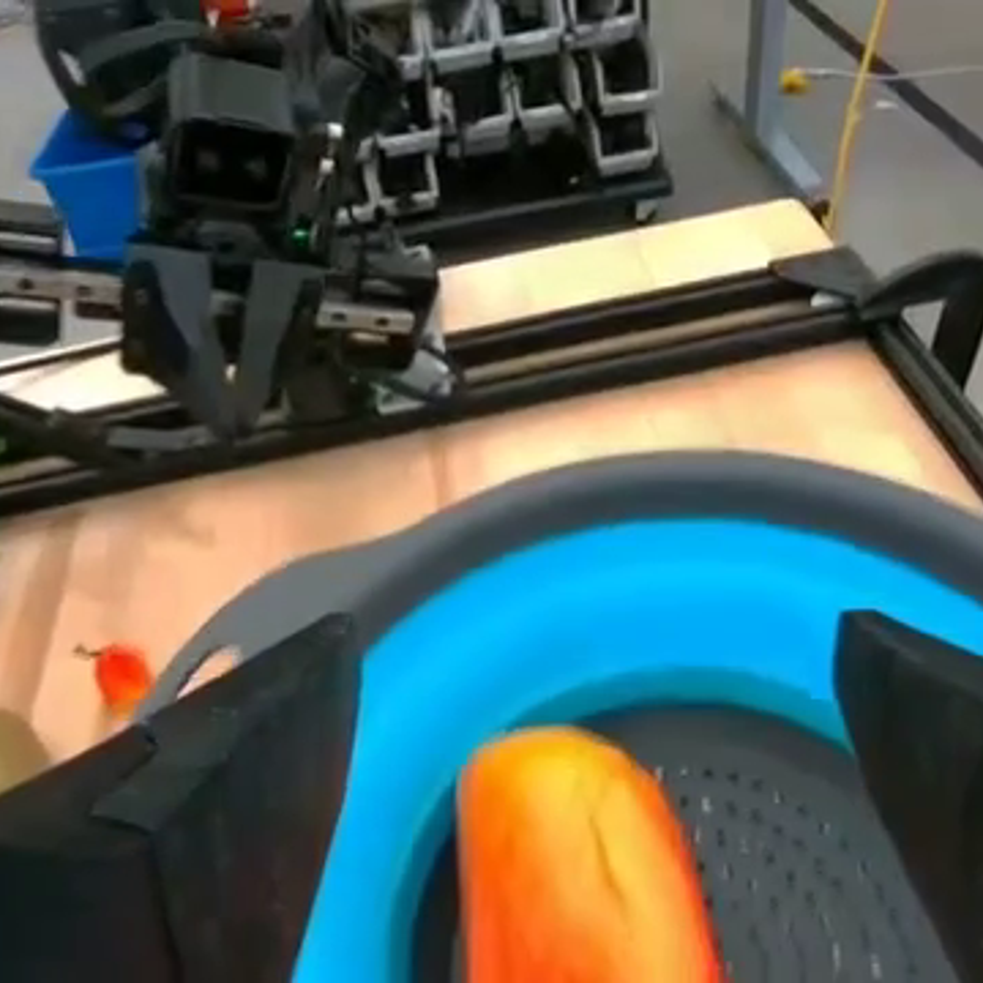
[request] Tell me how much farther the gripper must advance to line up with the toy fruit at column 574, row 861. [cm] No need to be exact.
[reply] 5
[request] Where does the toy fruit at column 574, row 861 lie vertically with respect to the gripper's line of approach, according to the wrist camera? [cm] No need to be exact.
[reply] 8 down
